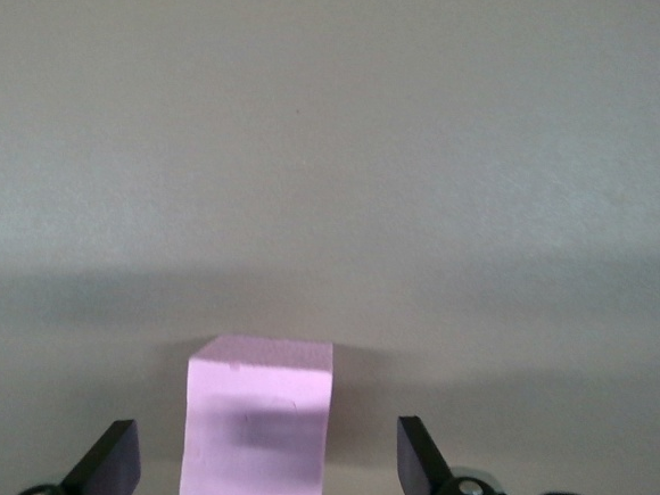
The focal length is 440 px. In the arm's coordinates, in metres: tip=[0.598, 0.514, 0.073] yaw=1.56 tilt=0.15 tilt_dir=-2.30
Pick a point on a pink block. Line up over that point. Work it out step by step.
Pink block: pixel (260, 427)
Going straight down, the gripper lands at: (275, 409)
Offset right in the picture ≈ -0.007 m
Offset up in the picture ≈ -0.007 m
Picture right, in the arm's axes = (cos(yaw), sin(yaw)) = (cos(1.56), sin(1.56)) = (0.011, 1.000)
Picture up, in the arm's axes = (-sin(yaw), cos(yaw)) = (-1.000, 0.011)
Move = offset right * picture right + offset up * picture up = -0.007 * (0.011, 1.000) + (-0.007) * (-1.000, 0.011) = (0.007, -0.007) m
Goal = tip + move = (0.598, 0.514) + (0.007, -0.007) = (0.605, 0.507) m
Distance to move = sqrt(0.007^2 + (-0.007)^2) = 0.010 m
Lined up before the move (within 0.02 m)? 0.010 < 0.02, so yes
